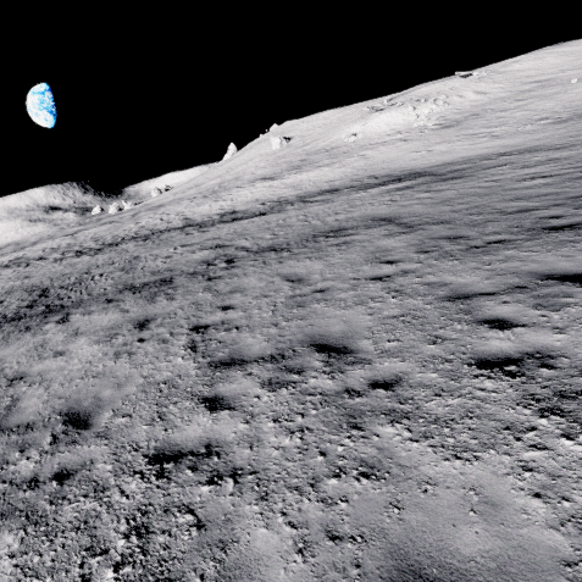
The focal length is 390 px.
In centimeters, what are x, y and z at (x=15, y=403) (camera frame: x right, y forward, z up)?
(-515, 709, -209)

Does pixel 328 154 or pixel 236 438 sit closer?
pixel 236 438

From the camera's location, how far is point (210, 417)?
202 inches

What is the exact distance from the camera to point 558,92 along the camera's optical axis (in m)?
39.2

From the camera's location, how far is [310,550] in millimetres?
3063

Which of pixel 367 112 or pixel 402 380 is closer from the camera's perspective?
pixel 402 380

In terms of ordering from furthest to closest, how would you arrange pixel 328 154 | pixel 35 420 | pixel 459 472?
pixel 328 154 → pixel 35 420 → pixel 459 472

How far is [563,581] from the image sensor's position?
2.48m

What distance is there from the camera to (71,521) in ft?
13.0

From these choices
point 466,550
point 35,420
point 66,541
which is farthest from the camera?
point 35,420

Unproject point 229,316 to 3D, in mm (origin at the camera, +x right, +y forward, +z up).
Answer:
(-1376, 8689, -574)

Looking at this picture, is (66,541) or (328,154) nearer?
(66,541)

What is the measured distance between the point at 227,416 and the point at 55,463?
234 cm

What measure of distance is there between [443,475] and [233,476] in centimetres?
204

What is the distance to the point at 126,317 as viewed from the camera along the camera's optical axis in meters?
10.6

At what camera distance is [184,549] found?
3334 mm

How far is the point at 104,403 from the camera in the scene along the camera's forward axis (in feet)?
20.5

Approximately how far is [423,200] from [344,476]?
14.1 meters

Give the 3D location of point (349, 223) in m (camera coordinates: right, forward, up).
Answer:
(2.24, 15.20, 2.59)

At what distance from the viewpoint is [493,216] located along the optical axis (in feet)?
36.4

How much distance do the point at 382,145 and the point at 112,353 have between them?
131 feet

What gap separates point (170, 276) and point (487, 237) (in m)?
10.4

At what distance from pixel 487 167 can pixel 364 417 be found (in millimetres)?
19384
